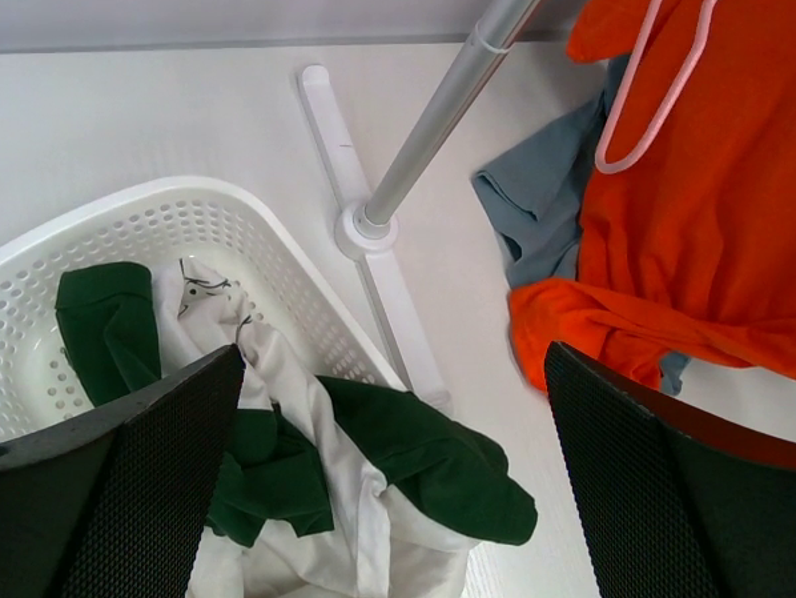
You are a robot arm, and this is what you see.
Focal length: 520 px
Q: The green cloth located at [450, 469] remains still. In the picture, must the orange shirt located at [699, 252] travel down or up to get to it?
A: down
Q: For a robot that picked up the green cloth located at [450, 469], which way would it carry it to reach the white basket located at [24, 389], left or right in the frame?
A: left
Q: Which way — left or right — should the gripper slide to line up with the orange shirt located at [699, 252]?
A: right
